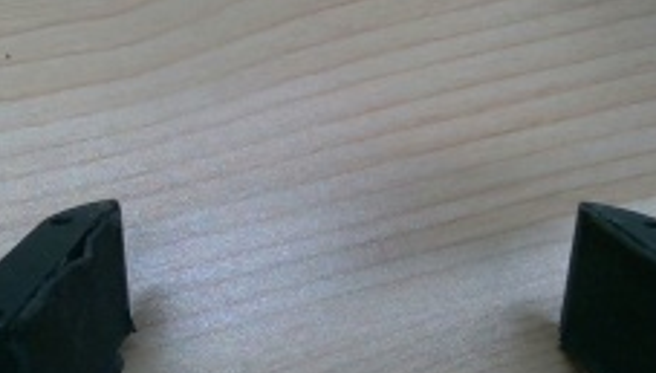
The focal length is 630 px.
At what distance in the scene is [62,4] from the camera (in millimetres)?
138

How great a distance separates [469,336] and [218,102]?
6.6cm

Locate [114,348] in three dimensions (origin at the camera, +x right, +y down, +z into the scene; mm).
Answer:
(-31, 23, 88)

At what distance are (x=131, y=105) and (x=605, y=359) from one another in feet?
0.31

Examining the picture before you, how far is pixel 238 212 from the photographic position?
114mm

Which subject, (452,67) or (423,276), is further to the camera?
(452,67)

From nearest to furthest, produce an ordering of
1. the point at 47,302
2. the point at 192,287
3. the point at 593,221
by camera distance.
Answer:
the point at 47,302
the point at 593,221
the point at 192,287

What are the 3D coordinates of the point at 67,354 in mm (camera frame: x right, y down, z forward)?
(-30, 19, 69)

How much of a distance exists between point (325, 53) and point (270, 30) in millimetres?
13

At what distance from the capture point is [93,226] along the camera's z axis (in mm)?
80

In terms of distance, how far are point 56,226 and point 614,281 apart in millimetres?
72

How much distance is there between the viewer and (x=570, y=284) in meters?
0.09

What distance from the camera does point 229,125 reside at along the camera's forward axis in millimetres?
124

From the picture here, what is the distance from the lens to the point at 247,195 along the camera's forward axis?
0.381 ft

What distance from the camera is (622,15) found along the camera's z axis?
14.6 cm

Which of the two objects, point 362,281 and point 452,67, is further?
point 452,67

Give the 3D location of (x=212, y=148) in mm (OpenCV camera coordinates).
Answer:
(-23, -7, 121)

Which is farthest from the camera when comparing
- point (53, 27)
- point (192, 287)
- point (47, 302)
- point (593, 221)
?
point (53, 27)

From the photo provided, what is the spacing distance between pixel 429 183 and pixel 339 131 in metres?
0.02

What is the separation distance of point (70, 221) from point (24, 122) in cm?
5.1

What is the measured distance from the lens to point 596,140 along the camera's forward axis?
0.13 metres

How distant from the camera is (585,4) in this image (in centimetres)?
14.7

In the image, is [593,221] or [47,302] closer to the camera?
[47,302]
